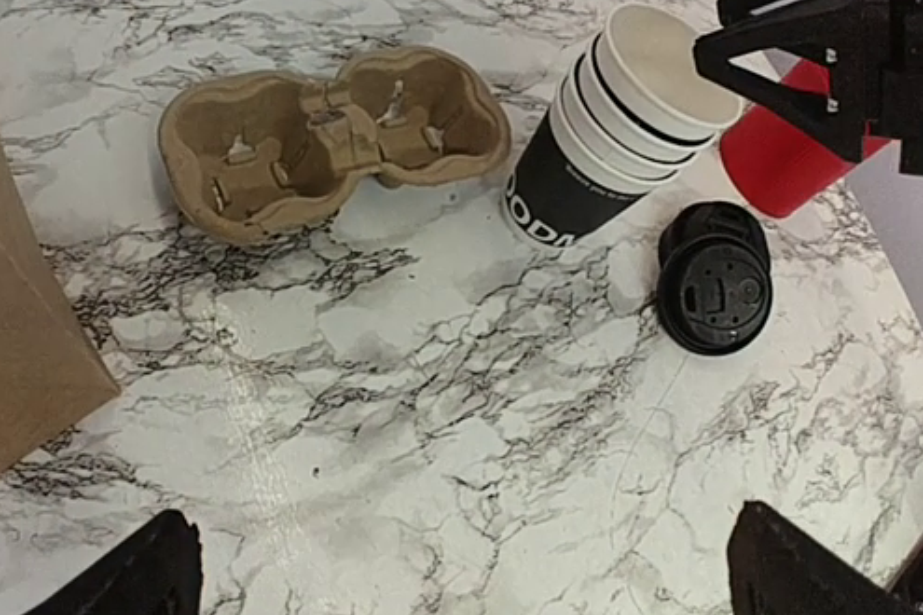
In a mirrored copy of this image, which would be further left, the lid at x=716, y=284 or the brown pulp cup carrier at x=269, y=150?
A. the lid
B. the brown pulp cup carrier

A. the lid

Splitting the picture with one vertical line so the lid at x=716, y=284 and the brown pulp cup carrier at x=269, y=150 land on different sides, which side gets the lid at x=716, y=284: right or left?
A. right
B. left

A. right

